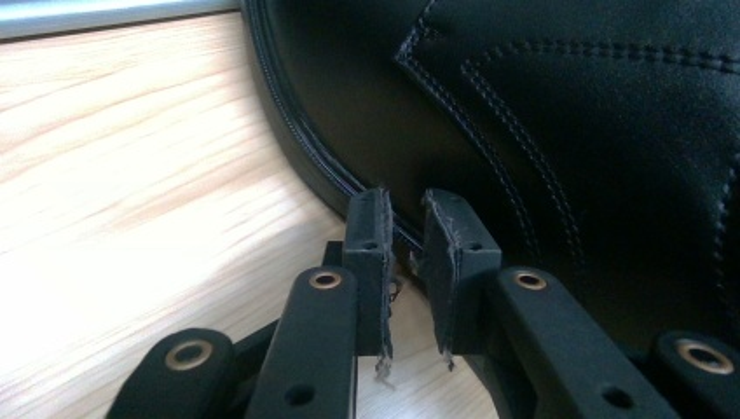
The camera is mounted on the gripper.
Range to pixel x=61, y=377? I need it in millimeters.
94 mm
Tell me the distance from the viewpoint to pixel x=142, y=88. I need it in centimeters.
14 cm
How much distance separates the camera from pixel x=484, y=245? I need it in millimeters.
77 mm
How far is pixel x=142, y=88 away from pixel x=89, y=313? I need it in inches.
3 in
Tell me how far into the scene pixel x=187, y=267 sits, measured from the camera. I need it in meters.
0.11 m
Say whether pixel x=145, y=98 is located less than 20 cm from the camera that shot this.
yep
